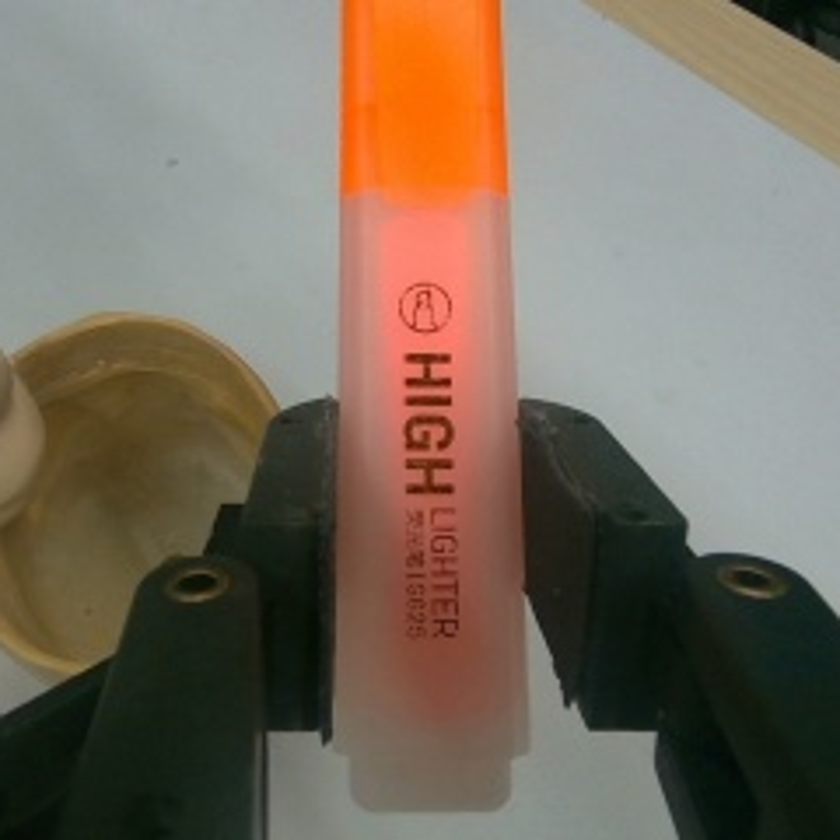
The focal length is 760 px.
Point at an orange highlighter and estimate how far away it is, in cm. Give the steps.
Position in the image: (428, 568)
Endpoints: (341, 406), (516, 406)
Size in pixels = 516 - 341 = 175 px
Real size: about 1.9 cm
Depth = focal length * real size / size in pixels = 760 * 1.9 / 175 = 8.3 cm
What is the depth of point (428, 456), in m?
0.081
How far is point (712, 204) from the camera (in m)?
0.293
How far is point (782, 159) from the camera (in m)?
0.308
